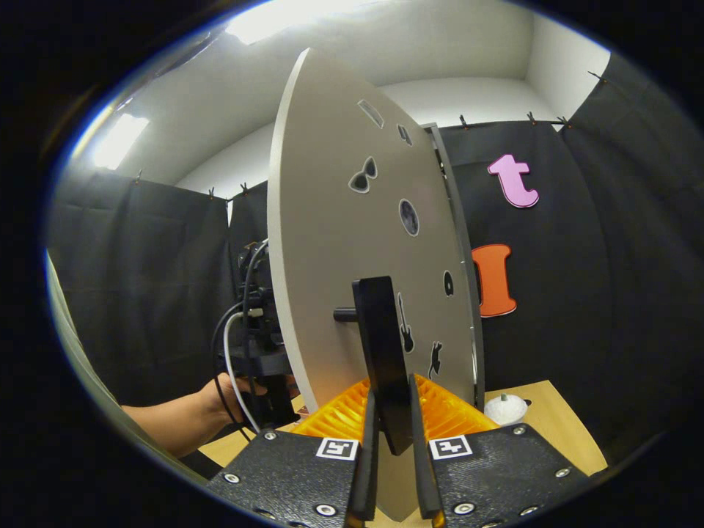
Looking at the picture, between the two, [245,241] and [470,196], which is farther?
[245,241]

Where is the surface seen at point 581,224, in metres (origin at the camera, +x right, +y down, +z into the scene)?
(0.637, -0.140, 0.413)

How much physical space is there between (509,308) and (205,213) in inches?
57.27

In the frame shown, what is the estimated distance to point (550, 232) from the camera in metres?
0.467

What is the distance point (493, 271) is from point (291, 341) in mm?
590

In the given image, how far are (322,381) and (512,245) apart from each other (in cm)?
61.5

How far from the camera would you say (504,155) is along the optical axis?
52.6 centimetres

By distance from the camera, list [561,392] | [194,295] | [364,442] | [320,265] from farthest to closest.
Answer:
[194,295] > [561,392] > [320,265] > [364,442]

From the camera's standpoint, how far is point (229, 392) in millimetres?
222

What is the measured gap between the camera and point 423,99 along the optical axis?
3.026 ft

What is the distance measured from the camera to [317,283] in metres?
0.133

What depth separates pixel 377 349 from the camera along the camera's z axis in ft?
0.375

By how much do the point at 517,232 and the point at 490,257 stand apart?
0.114m

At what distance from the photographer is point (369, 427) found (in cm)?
7.9

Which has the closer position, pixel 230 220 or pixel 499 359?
pixel 499 359

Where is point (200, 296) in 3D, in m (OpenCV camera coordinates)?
(-0.772, 0.174, 0.994)

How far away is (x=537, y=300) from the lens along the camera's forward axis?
1.569 ft

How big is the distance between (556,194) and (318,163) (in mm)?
688

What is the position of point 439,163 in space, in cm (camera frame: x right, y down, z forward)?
(13.1, -18.2, 31.8)

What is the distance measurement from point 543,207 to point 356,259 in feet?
2.091

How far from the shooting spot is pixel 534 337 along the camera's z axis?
1.551ft

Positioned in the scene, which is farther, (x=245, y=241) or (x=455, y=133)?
(x=245, y=241)

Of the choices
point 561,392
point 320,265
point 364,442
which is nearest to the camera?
point 364,442
